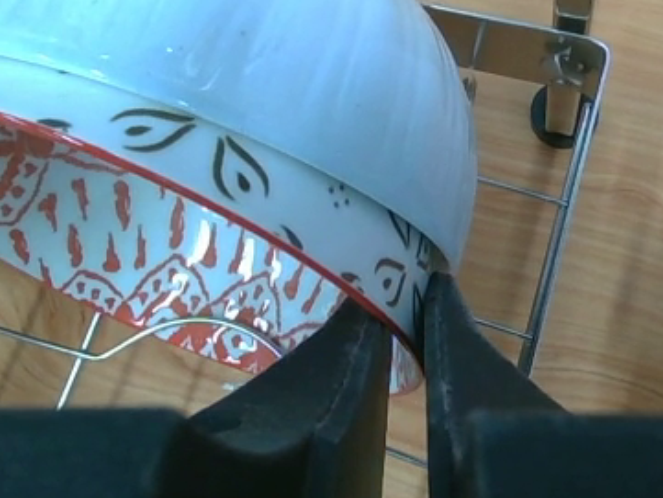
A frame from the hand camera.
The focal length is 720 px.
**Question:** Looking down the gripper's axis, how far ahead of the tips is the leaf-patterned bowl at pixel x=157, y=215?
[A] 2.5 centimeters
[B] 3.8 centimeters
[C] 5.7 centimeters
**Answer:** [B]

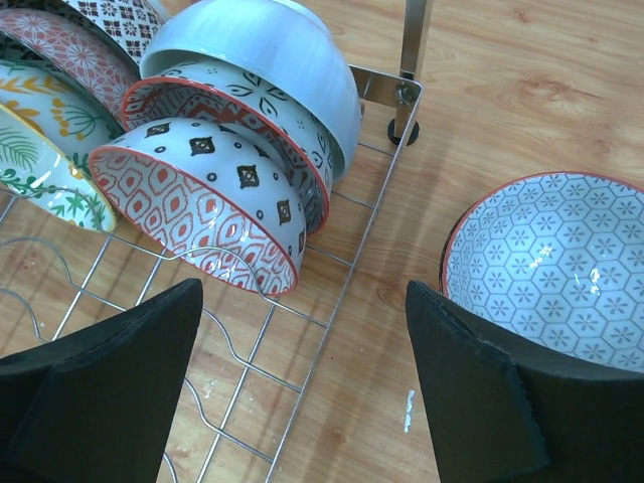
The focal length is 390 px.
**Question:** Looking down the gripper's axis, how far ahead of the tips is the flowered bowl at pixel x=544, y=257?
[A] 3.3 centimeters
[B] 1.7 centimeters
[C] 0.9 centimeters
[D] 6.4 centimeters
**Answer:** [D]

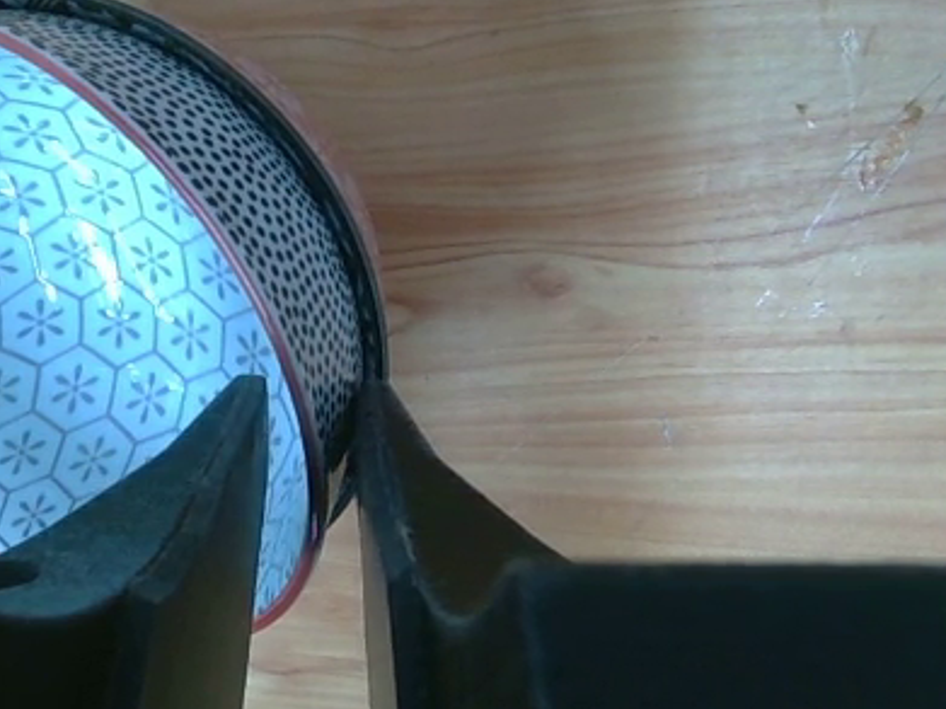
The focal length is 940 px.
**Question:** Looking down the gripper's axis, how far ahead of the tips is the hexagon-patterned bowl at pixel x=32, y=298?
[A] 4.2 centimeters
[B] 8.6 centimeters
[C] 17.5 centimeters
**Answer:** [A]

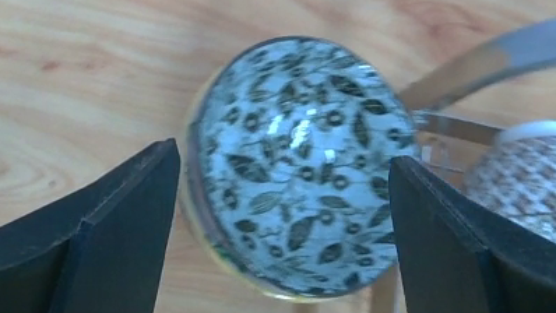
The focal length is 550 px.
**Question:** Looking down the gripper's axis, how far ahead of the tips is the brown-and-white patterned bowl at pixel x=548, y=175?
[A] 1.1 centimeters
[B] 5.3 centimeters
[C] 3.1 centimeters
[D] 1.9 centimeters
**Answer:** [B]

